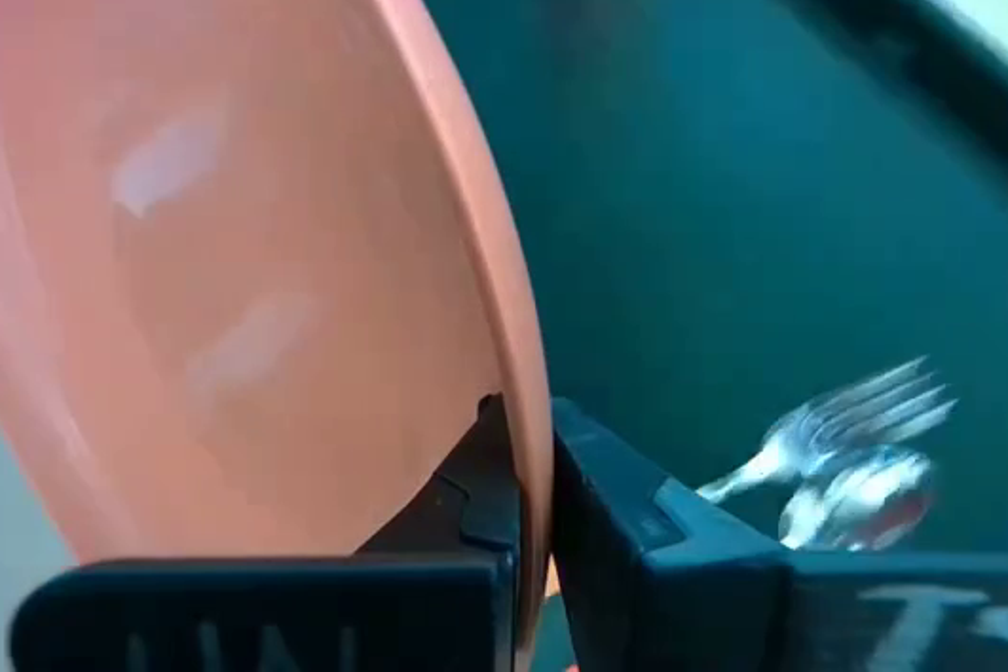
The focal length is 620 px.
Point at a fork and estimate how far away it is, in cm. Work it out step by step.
Location: (893, 405)
Edges: (808, 402), (833, 462)
Size in pixels = sqrt((833 - 808)**2 + (462 - 402)**2) = 65 px
True size ~ 2.6 cm
Depth = focal length * true size / size in pixels = 620 * 2.6 / 65 = 24.8 cm
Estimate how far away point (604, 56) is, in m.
0.32
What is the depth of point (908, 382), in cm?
25.2
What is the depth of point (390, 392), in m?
0.14
